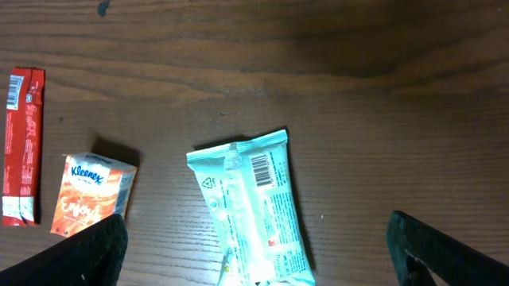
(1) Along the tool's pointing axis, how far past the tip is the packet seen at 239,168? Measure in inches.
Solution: 4.2
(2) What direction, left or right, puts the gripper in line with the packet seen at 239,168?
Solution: left
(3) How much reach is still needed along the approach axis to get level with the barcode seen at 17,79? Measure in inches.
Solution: 6.7
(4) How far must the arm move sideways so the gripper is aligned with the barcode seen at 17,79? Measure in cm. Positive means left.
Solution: 22.2
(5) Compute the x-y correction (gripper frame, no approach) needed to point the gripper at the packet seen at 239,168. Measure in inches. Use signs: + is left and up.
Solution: (0.4, -1.3)
